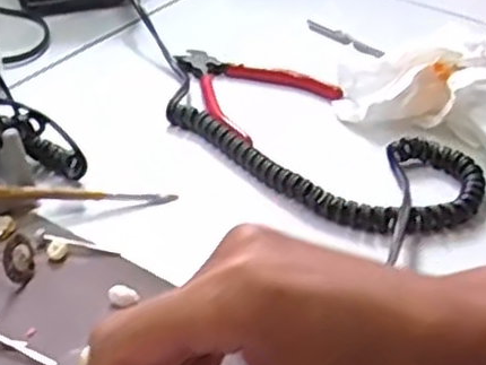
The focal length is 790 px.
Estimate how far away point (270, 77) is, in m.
0.536
